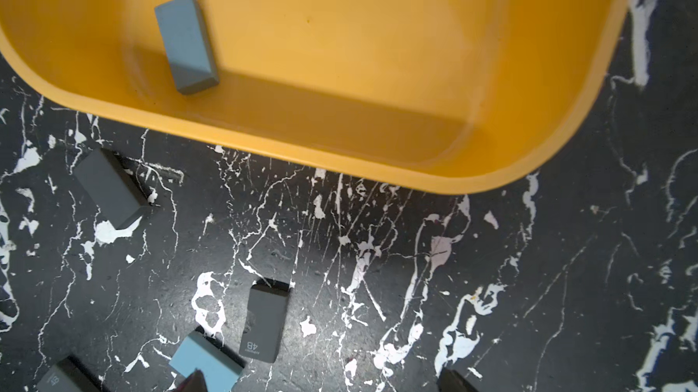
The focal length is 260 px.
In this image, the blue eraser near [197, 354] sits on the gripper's left.
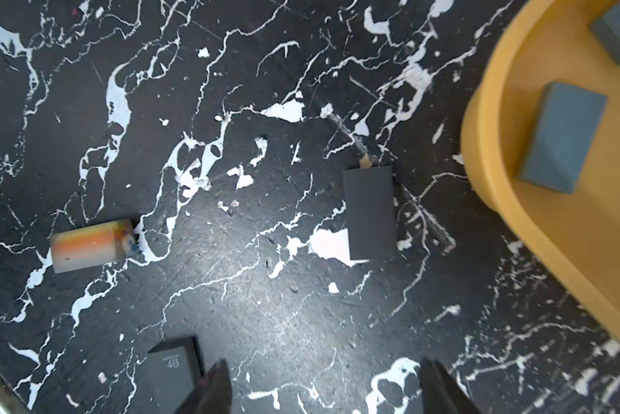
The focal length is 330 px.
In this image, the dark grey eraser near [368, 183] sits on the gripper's right.
